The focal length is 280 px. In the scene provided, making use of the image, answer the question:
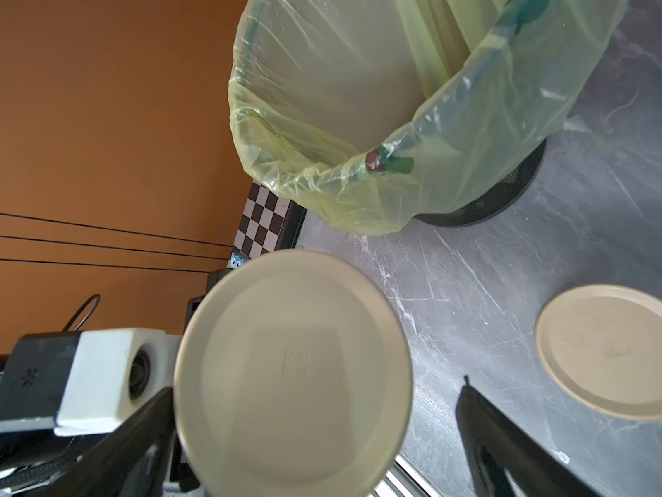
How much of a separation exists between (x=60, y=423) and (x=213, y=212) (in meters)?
0.63

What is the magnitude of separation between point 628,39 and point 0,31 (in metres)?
0.78

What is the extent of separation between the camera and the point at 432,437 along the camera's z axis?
1.209 feet

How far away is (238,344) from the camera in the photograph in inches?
3.60

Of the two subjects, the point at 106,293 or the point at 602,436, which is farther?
the point at 106,293

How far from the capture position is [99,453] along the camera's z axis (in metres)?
0.07

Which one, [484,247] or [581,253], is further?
[484,247]

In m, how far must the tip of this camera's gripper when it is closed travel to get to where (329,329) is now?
0.02

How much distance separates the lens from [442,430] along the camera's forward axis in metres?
0.36

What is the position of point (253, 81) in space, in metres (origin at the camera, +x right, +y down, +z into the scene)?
(-0.074, -0.146, 0.255)

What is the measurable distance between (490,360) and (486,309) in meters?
0.05

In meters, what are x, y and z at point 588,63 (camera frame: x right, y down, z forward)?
(0.114, -0.077, 0.128)

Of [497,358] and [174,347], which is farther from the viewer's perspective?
[497,358]

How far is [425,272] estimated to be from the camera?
39.6 cm

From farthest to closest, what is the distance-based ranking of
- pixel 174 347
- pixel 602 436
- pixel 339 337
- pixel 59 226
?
pixel 59 226
pixel 602 436
pixel 174 347
pixel 339 337

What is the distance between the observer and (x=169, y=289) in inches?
25.83

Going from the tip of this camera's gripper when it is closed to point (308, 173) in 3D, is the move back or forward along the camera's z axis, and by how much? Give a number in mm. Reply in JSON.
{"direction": "forward", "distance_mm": 73}

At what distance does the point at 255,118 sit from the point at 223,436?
23.0cm

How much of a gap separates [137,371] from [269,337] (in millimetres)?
63

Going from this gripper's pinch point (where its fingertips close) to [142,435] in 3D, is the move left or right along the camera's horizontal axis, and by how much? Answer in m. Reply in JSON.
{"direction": "left", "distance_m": 0.047}

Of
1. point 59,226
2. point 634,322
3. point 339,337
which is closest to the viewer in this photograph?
point 339,337

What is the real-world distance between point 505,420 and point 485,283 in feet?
1.00

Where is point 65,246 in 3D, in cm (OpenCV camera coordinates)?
(-49.3, -0.4, 49.1)

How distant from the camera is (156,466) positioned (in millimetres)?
82

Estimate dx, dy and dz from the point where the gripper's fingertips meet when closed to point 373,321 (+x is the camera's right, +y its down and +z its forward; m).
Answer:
(0.019, -0.025, 0.001)

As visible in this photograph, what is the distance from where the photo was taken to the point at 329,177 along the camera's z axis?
161mm

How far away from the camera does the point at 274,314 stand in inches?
3.77
